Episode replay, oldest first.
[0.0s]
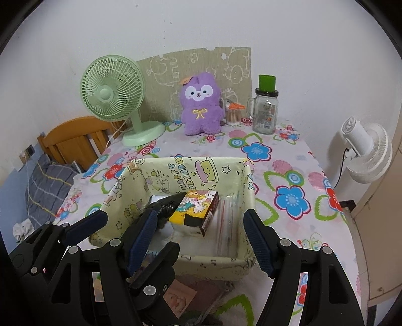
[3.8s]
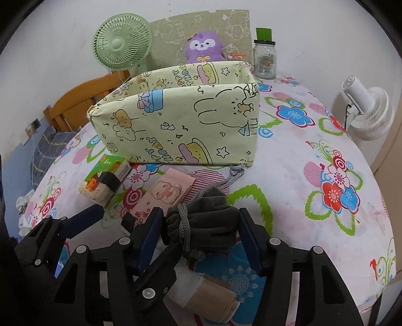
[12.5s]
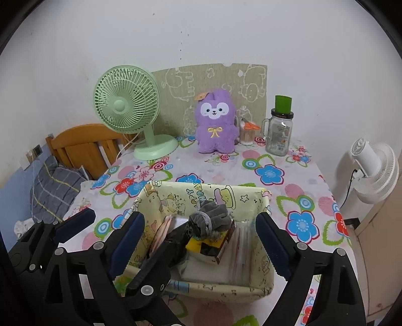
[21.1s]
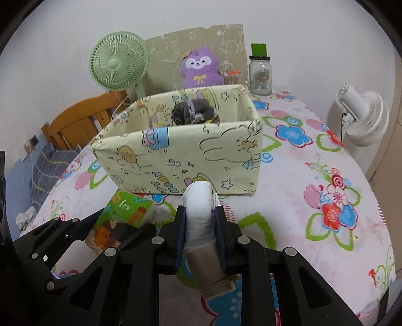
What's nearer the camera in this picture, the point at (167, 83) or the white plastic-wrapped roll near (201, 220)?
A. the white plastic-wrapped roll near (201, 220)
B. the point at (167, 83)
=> A
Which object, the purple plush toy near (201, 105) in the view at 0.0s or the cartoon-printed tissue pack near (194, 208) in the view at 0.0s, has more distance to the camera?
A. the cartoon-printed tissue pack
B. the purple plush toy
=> B
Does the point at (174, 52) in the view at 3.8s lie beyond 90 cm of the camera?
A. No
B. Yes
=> A
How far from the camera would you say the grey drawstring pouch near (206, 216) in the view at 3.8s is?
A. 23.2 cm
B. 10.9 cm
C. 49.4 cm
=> B
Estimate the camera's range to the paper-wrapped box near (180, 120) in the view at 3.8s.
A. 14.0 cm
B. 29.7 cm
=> A
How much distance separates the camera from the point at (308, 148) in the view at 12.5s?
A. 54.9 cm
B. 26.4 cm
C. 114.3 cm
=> A
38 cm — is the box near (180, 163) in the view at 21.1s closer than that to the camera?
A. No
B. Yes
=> B
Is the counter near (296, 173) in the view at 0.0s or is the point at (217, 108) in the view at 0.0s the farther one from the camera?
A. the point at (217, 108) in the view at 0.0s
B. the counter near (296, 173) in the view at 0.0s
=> A
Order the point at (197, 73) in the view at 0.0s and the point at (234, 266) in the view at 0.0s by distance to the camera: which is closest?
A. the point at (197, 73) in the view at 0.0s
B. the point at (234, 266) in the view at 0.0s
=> B
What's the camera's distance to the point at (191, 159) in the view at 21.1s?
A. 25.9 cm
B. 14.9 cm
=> B
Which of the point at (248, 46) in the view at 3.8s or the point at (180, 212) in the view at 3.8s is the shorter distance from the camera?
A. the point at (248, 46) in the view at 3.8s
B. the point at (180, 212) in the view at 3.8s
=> B
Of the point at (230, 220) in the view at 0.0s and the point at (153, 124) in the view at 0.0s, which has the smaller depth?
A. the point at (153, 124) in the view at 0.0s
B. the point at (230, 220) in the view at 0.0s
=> B
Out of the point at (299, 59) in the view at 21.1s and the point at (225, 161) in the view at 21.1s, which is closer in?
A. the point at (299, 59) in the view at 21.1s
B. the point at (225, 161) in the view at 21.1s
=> B
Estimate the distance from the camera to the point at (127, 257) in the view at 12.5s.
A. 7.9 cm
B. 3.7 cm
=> A
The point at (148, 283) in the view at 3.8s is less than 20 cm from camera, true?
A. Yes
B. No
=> A
